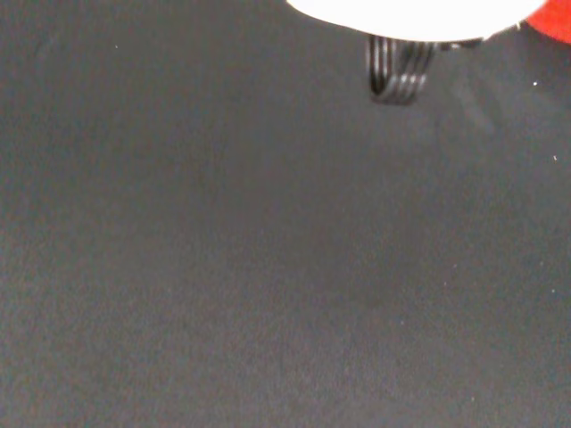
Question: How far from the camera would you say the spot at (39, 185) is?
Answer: I'd estimate 0.321 m.

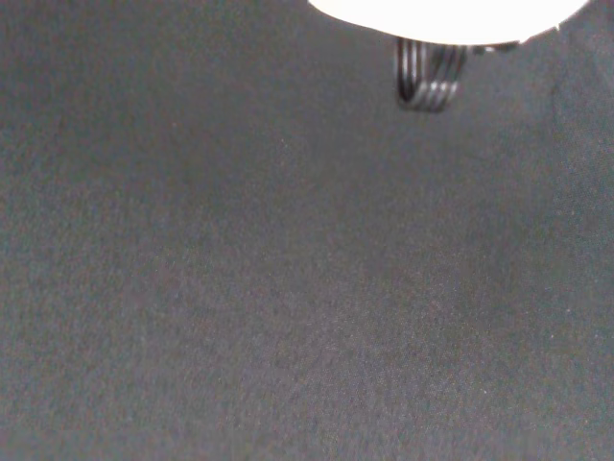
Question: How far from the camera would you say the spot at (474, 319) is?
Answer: I'd estimate 0.234 m.

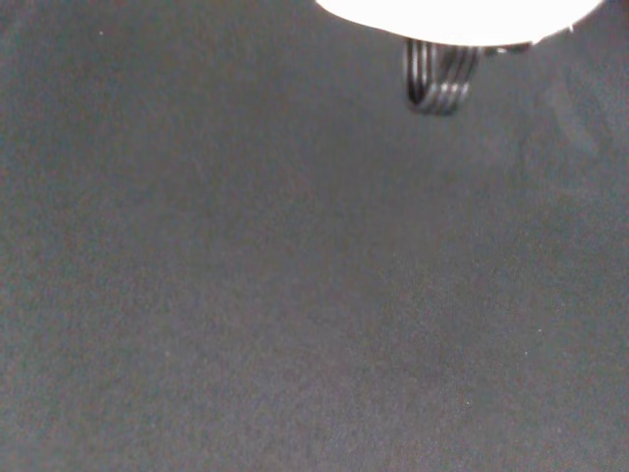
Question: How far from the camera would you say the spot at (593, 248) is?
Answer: I'd estimate 0.273 m.

